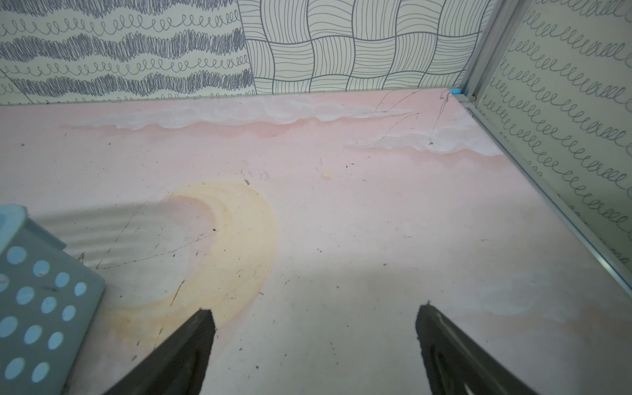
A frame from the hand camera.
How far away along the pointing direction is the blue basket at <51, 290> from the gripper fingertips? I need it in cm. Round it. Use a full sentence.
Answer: Ignoring sideways offset, the blue basket at <51, 290> is ahead of the fingertips along the gripper's axis by 3 centimetres.
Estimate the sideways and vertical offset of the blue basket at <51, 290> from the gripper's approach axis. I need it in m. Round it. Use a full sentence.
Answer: Aligning the claw with the blue basket at <51, 290> in the end effector's frame takes 0.16 metres left and 0.02 metres down.
